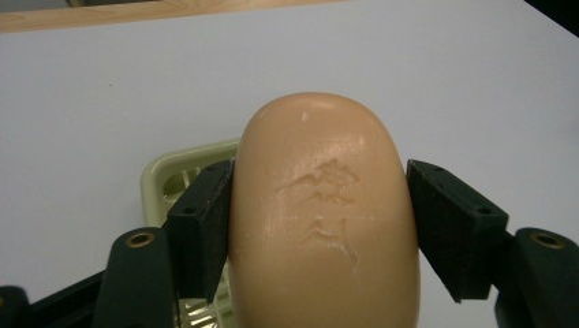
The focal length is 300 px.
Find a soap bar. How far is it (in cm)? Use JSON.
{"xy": [322, 252], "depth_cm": 7.4}
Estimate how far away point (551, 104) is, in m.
0.322
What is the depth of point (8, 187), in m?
0.190
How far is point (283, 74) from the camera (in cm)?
28.7
